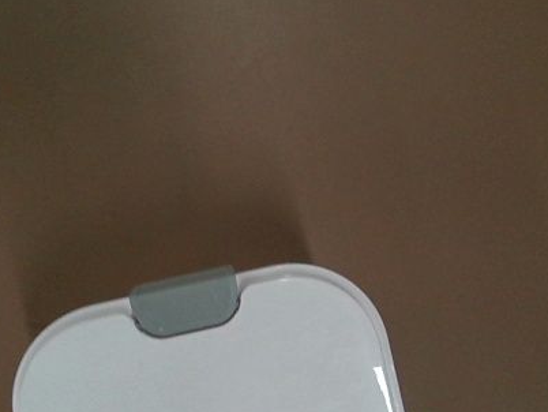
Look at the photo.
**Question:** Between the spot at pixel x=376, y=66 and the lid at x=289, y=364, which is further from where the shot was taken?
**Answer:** Farther: the spot at pixel x=376, y=66

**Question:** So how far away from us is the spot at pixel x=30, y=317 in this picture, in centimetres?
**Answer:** Maybe 45.6 cm.

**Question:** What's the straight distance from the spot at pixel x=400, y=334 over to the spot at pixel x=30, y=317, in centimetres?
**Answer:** Looks like 33.2 cm.

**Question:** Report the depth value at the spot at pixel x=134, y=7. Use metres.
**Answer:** Its depth is about 0.491 m.

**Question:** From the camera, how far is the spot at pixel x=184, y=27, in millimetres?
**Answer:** It's 492 mm away.

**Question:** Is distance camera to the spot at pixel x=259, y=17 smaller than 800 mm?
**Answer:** yes

